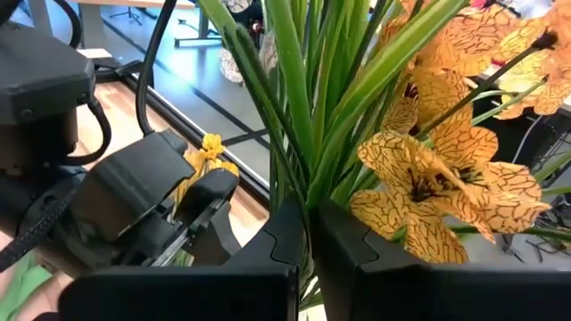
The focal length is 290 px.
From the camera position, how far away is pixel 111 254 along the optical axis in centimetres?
15.5

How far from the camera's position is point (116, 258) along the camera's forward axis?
0.513 ft

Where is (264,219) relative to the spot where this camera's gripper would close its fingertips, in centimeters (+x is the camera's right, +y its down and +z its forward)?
(-3.6, 6.3, 28.2)

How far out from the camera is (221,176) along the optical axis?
0.753 ft

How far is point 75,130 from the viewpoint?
17.0 centimetres

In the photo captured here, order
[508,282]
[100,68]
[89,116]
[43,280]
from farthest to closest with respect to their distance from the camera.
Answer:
[100,68] → [89,116] → [43,280] → [508,282]

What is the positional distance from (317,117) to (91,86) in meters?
0.134

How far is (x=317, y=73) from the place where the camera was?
91 mm

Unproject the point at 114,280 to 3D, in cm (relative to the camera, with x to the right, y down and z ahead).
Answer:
(-1.9, 1.4, 3.3)

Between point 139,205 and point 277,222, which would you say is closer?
point 277,222

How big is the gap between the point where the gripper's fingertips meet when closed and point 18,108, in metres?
0.136

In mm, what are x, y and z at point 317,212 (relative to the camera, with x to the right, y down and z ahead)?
(11, 17, 91)

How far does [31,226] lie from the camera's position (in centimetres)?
16.0

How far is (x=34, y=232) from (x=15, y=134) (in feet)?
0.178

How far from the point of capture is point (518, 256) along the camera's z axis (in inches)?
69.61

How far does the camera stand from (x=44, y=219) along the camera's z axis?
156 millimetres

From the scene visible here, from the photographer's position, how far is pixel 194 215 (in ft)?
0.688

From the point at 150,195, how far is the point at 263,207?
0.905 ft

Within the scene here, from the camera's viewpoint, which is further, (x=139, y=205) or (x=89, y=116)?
(x=89, y=116)

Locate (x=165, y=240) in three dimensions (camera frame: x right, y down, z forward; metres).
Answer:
(-0.072, 0.050, 0.176)

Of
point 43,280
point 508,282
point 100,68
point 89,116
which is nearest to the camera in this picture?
point 508,282

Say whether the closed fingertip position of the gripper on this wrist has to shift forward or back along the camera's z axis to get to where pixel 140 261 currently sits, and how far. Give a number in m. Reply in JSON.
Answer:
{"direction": "forward", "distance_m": 0.058}

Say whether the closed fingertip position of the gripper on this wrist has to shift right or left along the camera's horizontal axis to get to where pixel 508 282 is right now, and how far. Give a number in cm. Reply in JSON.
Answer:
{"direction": "right", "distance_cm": 1.7}

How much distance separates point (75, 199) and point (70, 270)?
5.0 centimetres

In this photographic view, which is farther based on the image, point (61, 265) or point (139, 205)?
point (61, 265)

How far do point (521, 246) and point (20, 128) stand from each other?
246.0cm

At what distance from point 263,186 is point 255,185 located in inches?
0.46
